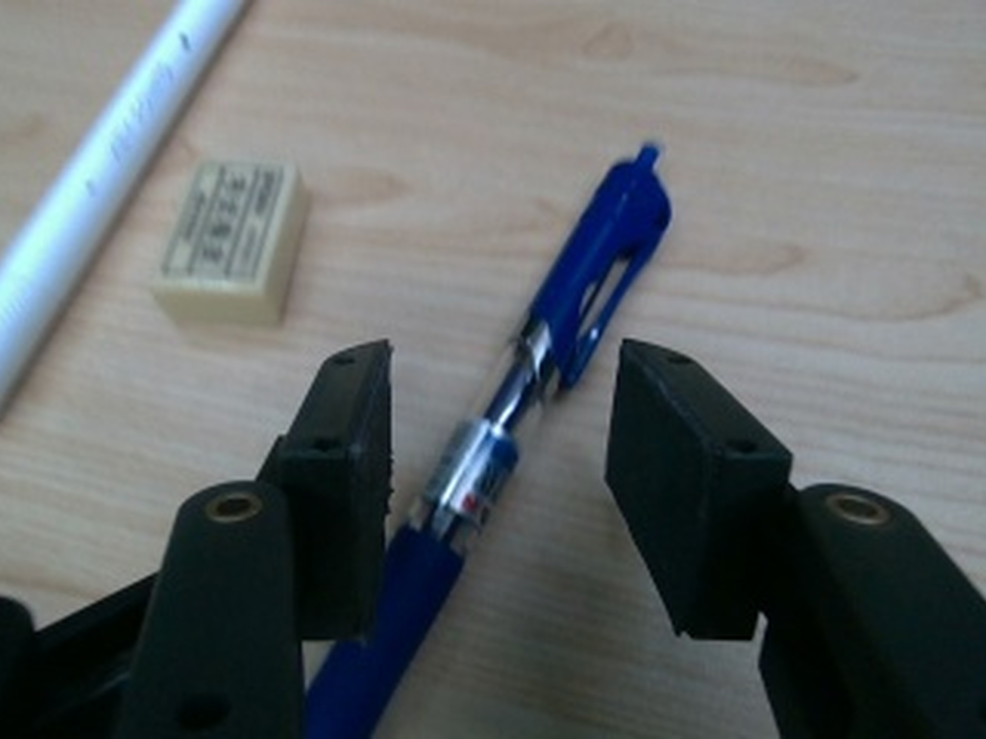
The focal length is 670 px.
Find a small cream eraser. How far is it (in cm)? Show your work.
Pixel: (232, 244)
Endpoints: (213, 320), (252, 165)
Span in the image = √((252 − 213)² + (320 − 165)²) = 160 px
Actual span ≈ 3.3 cm
Distance from the camera = focal length × actual span ÷ span in the image = 670 × 3.3 ÷ 160 = 13.8 cm
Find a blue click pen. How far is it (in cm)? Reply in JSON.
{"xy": [586, 269], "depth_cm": 12.4}
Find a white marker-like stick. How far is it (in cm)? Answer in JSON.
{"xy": [97, 186], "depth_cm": 13.8}
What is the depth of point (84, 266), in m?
0.137
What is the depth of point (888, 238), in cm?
13.6
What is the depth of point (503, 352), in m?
0.120
